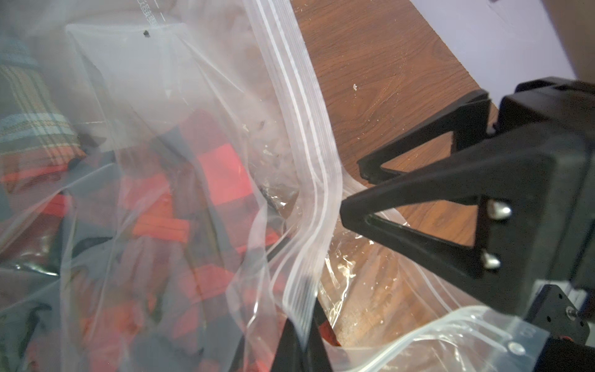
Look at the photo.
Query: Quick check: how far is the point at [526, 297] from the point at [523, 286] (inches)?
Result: approx. 0.2 in
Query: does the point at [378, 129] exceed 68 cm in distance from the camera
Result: no
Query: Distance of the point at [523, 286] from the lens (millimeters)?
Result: approx. 77 mm
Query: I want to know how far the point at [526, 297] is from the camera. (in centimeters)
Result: approx. 7.9 cm
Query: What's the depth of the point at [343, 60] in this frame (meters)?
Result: approx. 0.303 m
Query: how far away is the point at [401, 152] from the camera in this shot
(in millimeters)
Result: approx. 141 mm
